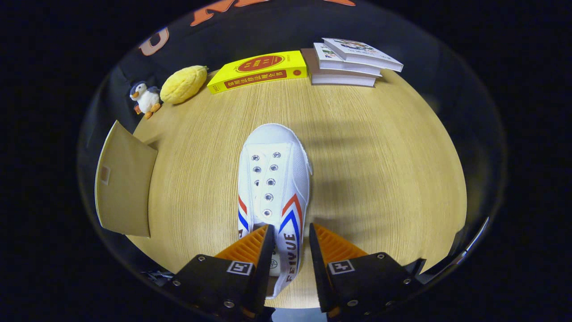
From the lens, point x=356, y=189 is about 0.172 meters away.
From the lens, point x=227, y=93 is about 0.297 meters away.
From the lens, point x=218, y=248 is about 0.162 meters away.
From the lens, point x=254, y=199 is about 0.141 meters away.
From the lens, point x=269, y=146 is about 0.150 meters away.
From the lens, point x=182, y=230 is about 0.178 meters away.
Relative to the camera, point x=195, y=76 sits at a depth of 0.272 meters.
